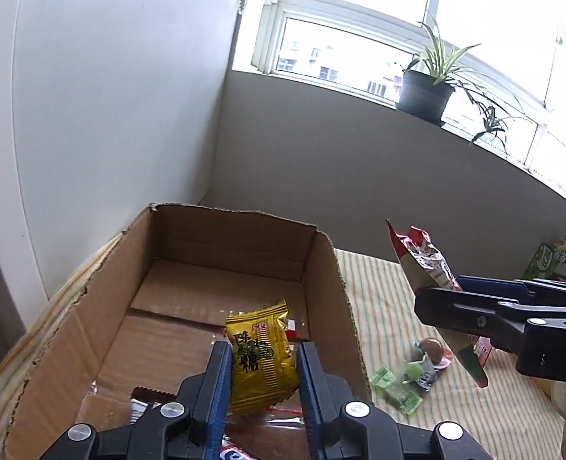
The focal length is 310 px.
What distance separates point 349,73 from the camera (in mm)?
1336

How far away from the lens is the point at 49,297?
0.642 feet

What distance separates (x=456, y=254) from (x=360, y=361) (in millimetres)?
847

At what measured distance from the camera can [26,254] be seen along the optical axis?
16.0 cm

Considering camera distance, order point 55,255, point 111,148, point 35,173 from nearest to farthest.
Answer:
point 35,173 < point 55,255 < point 111,148

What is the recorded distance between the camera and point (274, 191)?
79.4 centimetres

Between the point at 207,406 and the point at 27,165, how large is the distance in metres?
0.19

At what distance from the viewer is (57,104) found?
16.9 cm

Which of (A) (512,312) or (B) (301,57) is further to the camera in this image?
(B) (301,57)

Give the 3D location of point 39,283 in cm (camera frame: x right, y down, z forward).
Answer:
(-18.2, 3.4, 17.8)

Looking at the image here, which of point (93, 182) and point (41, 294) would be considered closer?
point (41, 294)

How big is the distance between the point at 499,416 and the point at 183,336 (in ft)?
0.97

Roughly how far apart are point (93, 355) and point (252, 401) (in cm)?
12.9

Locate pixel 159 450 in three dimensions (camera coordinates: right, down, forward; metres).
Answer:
(-0.028, 0.049, 0.054)

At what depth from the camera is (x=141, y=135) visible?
13.26 inches

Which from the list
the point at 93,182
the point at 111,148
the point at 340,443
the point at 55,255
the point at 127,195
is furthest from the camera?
the point at 127,195

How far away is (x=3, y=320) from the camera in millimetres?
150

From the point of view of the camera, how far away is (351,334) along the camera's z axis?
179 mm

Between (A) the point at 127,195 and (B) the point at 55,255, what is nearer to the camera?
(B) the point at 55,255

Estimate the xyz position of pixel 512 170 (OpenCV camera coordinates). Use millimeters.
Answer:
(669, -199, 718)

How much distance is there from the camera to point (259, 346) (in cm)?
11.3

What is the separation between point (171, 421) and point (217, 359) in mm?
34

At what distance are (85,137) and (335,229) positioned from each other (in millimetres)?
693
